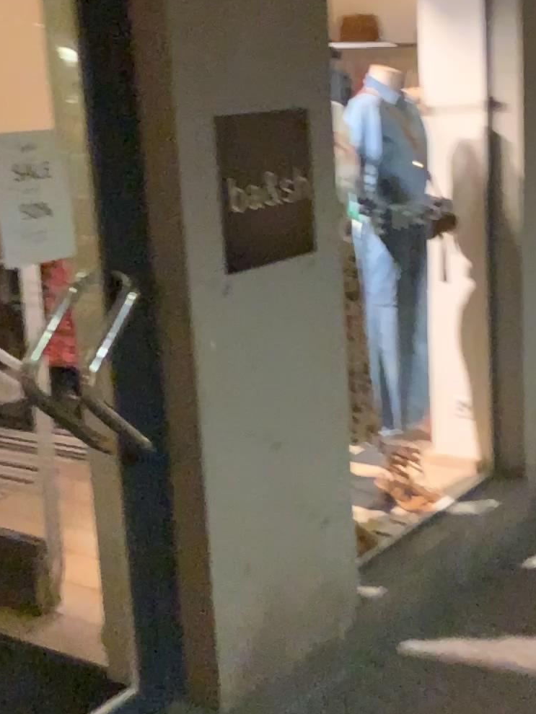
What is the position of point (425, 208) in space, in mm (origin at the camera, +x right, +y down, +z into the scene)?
(574, -543, 4162)

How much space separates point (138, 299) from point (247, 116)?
1.81ft

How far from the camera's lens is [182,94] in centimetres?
275

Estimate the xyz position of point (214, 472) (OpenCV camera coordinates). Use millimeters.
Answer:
(-137, 300, 3018)

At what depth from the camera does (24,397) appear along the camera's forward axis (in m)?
3.64

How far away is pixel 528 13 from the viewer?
4.23 meters

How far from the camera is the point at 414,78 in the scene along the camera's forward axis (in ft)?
14.6

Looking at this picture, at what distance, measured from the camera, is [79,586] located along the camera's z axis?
12.5 feet

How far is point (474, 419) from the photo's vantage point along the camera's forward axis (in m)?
4.68

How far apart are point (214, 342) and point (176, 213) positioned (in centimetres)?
36

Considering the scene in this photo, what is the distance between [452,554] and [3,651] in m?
1.57

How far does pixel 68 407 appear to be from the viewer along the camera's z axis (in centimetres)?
329

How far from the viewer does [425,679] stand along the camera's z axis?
351 centimetres

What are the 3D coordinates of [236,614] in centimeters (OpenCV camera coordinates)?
(-8, 69, 316)

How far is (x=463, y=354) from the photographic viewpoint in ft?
15.1
